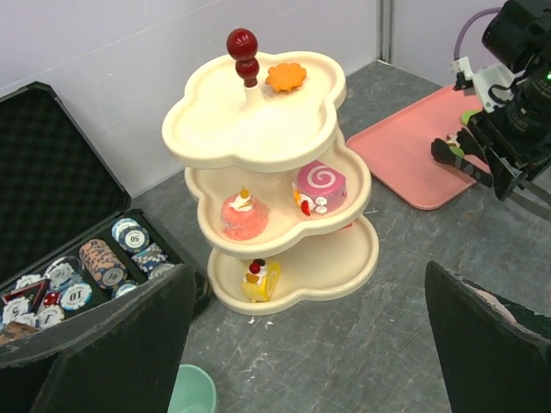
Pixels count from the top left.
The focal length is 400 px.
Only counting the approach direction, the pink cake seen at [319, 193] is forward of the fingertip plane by 23.0cm.
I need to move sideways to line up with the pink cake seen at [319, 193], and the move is 1.0cm to the right.
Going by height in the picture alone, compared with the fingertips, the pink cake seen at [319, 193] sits higher.
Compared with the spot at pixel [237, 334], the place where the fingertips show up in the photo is higher.
